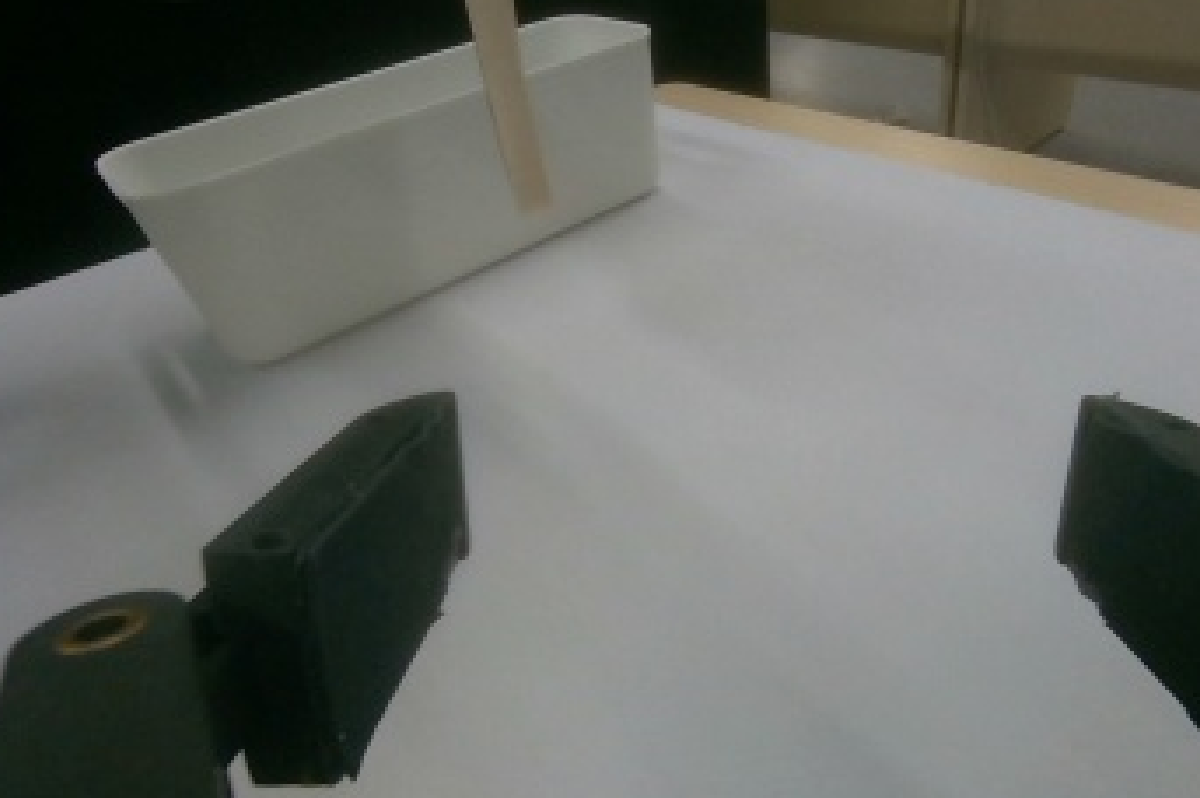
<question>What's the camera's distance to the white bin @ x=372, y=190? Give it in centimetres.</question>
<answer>about 36.0 cm</answer>
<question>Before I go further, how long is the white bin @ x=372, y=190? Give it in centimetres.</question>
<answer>about 25.6 cm</answer>
